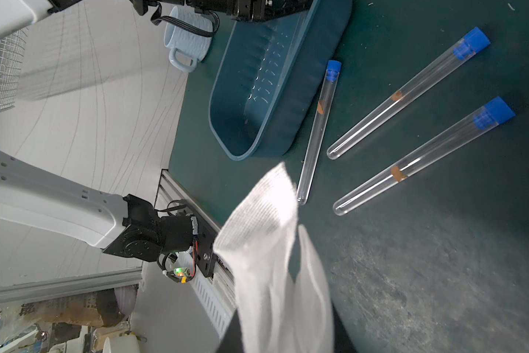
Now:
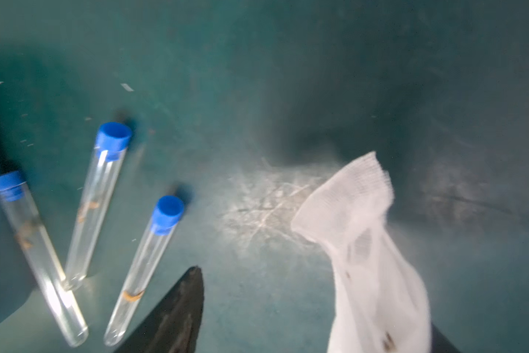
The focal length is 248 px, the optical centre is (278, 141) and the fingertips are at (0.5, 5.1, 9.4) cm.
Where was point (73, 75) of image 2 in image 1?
out of view
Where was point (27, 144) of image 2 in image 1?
[363, 47]
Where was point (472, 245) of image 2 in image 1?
out of view
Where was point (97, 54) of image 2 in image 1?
out of view
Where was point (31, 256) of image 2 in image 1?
[318, 121]
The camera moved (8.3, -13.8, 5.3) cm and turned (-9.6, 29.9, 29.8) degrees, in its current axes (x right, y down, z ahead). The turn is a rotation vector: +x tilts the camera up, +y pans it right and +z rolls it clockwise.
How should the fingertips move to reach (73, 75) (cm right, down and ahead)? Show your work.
In image 1: out of view, so can't triangulate
Depth by eye ≈ 15.9 cm
Right of the camera ≈ -13.3 cm
Down from the camera ≈ -4.0 cm
From the fingertips = (right, down, depth) − fingertips = (-13.3, -4.0, 15.9) − (0.5, 5.1, 9.4) = (-13.8, -9.1, 6.5) cm
If I closed now, would that point be between the fingertips? no
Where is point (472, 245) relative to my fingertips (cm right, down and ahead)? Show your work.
In image 1: out of view, so can't triangulate
Depth by eye ≈ 10.9 cm
Right of the camera ≈ 8.5 cm
Down from the camera ≈ 4.3 cm
From the fingertips = (right, down, depth) − fingertips = (8.5, 4.3, 10.9) − (0.5, 5.1, 9.4) = (8.0, -0.8, 1.5) cm
If I closed now, would that point be between the fingertips? no
